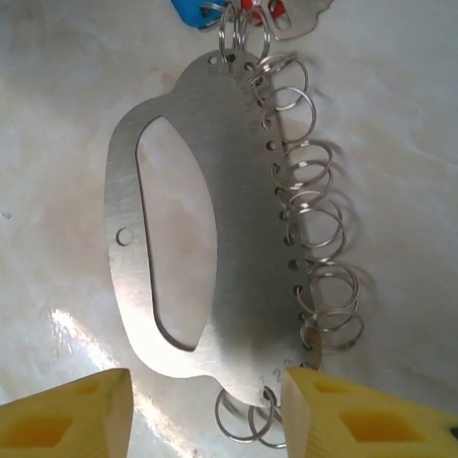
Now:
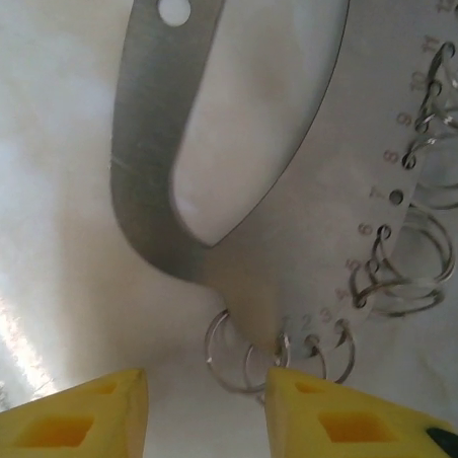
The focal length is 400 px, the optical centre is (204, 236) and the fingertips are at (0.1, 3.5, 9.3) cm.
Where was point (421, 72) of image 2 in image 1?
[266, 189]
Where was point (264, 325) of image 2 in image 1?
[251, 388]
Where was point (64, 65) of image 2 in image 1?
[89, 290]
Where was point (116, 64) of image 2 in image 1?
[110, 277]
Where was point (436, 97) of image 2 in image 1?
[283, 197]
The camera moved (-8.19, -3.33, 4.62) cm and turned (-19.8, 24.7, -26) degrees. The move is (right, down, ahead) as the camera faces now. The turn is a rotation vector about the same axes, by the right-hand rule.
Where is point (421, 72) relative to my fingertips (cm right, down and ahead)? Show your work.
In image 1: (266, 189)
Lens distortion: small
Without the rotation = (266, 189) rotated by (19.8, -24.7, 26) degrees = (143, 33)
Disparity in x = 143 − 421 = -278 px
Pixels from centre = 143 − 204 = -61 px
Depth = (focal length × move right − pixels from centre × move ahead) ÷ disparity = (400 × (-8.19) − (-61) × 4.62) ÷ (-278) = (-3276 − (-281.82)) ÷ (-278) = -2994.18 ÷ (-278) = 10.8 cm
Right of the camera = (x − centre x) × depth ÷ focal length = (421 − 204) × 10.8 ÷ 400 = 5.9 cm
Down from the camera = (y − centre y) × depth ÷ focal length = (72 − 236) × 10.8 ÷ 400 = -4.4 cm
From the fingertips = (right, down, depth) − fingertips = (5.9, -4.4, 10.8) − (0.1, 3.5, 9.3) = (5.8, -7.9, 1.5) cm
Between the fingers? no
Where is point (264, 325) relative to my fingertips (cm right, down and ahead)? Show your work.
In image 1: (251, 388)
Lens distortion: small
Without the rotation = (251, 388) rotated by (19.8, -24.7, 26) degrees = (39, 216)
Disparity in x = 39 − 264 = -225 px
Pixels from centre = 39 − 204 = -165 px
Depth = (focal length × move right − pixels from centre × move ahead) ÷ disparity = (400 × (-8.19) − (-165) × 4.62) ÷ (-225) = (-3276 − (-762.3)) ÷ (-225) = -2513.7 ÷ (-225) = 11.2 cm
Right of the camera = (x − centre x) × depth ÷ focal length = (264 − 204) × 11.2 ÷ 400 = 1.7 cm
Down from the camera = (y − centre y) × depth ÷ focal length = (325 − 236) × 11.2 ÷ 400 = 2.5 cm
From the fingertips = (right, down, depth) − fingertips = (1.7, 2.5, 11.2) − (0.1, 3.5, 9.3) = (1.6, -1.0, 1.9) cm
Between the fingers? no
